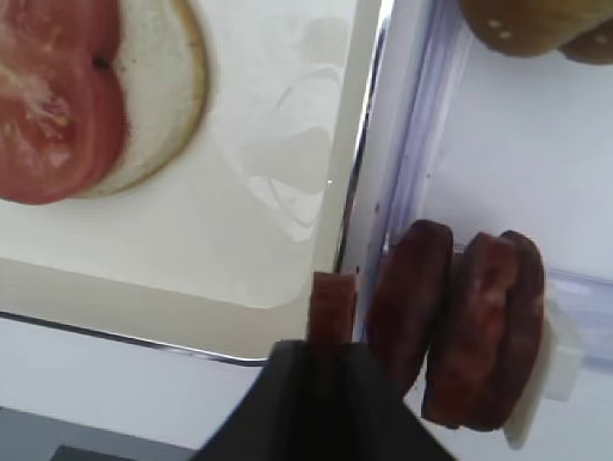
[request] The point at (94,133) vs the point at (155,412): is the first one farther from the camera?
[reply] No.
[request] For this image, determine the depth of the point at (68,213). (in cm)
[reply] 21.9 centimetres.
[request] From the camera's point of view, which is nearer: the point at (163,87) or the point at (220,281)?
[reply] The point at (163,87).
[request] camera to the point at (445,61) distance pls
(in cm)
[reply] 18.7 centimetres.
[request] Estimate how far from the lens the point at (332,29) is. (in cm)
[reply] 18.7 centimetres.
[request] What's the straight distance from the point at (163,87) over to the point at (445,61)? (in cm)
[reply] 9.1 centimetres.
